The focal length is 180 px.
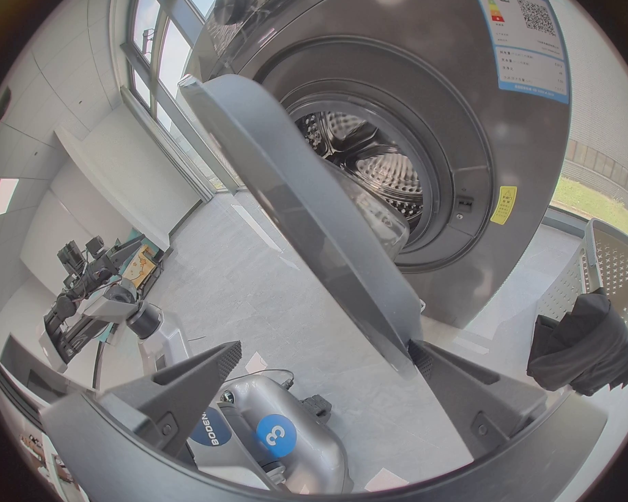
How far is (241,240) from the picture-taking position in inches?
55.76

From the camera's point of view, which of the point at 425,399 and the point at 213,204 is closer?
the point at 425,399

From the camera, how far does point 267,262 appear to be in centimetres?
107.5

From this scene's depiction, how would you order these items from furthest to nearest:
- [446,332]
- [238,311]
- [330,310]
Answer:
1. [238,311]
2. [330,310]
3. [446,332]

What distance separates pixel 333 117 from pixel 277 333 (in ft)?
2.809

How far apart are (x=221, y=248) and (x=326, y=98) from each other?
1.596 metres

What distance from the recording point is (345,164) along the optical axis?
59.9 centimetres

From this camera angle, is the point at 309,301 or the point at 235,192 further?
the point at 235,192

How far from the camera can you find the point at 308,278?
0.845 meters

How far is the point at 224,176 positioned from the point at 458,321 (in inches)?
109.90

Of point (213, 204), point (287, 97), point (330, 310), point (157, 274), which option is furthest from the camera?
point (213, 204)

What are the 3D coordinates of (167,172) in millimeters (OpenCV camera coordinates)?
(-2610, -1395, 2480)

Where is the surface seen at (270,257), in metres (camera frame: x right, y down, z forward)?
(-0.269, 0.039, 1.091)

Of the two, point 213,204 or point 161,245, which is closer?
point 161,245

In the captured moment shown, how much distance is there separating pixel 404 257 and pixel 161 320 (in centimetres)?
60.8

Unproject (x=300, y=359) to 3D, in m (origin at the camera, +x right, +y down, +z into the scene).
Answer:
(-0.054, 0.412, 0.612)

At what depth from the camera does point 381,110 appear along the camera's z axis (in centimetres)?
15.5

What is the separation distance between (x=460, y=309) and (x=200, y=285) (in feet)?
5.311

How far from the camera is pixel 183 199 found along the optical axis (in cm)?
283.8

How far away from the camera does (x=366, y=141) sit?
479 mm

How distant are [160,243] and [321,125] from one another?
2.938 metres

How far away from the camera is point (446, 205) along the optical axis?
7.72 inches

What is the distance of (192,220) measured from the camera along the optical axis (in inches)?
112.08
